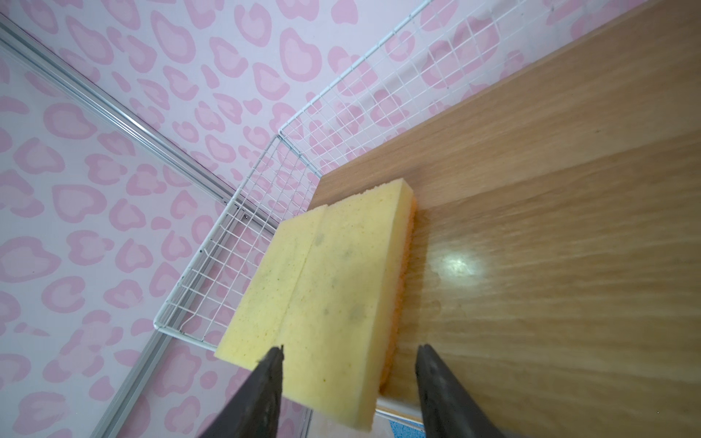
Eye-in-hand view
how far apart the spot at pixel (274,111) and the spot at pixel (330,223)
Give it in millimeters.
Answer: 381 mm
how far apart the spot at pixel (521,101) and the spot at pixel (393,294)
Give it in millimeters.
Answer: 133 mm
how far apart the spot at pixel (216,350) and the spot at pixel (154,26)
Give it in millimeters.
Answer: 499 mm
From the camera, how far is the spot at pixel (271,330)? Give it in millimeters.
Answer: 152 mm
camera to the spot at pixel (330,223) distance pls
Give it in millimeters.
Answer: 175 mm
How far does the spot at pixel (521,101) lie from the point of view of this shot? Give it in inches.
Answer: 5.8 in
